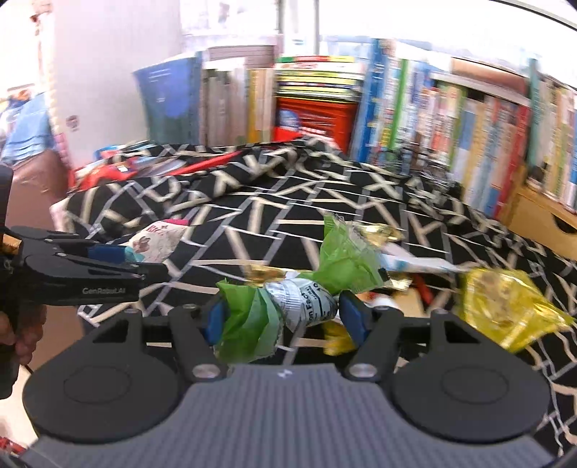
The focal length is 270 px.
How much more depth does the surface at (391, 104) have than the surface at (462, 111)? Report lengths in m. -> I'd say 0.079 meters.
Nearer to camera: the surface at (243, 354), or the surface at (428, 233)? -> The surface at (243, 354) is the nearer one.
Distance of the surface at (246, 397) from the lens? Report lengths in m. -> Depth: 0.047 meters.
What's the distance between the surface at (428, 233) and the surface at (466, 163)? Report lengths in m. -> It's about 0.214 meters.
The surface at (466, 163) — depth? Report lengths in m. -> Looks like 0.438 meters.
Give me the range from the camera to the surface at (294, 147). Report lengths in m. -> Estimated at 0.530 meters.
